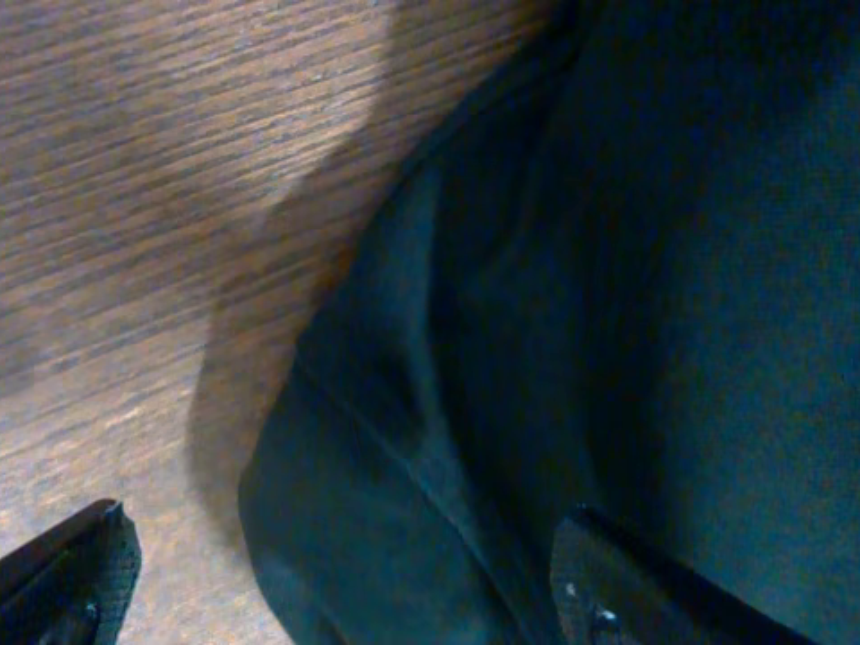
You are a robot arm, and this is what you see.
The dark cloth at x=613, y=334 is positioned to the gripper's right.
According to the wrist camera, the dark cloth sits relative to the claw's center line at 2.6 cm up.
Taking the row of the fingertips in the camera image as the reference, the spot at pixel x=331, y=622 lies below it.
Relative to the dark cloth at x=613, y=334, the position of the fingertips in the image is lower.
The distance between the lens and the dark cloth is 10.4 cm.
